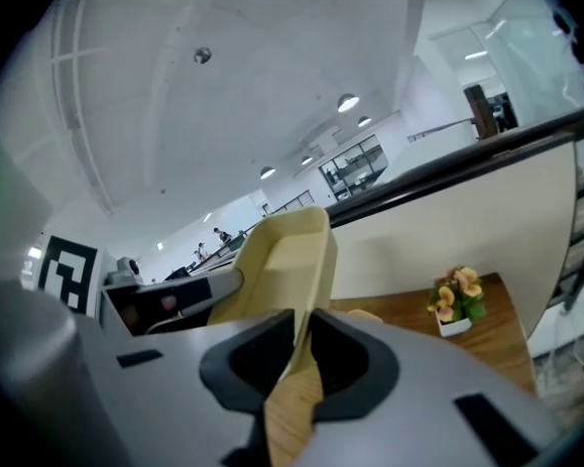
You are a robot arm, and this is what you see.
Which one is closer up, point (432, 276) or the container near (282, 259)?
The container near (282, 259).

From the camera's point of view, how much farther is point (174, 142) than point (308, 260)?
About 2290 millimetres.

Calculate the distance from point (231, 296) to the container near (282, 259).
About 71 millimetres.

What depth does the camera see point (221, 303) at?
About 150 millimetres.

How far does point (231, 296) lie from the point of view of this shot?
About 154 millimetres.

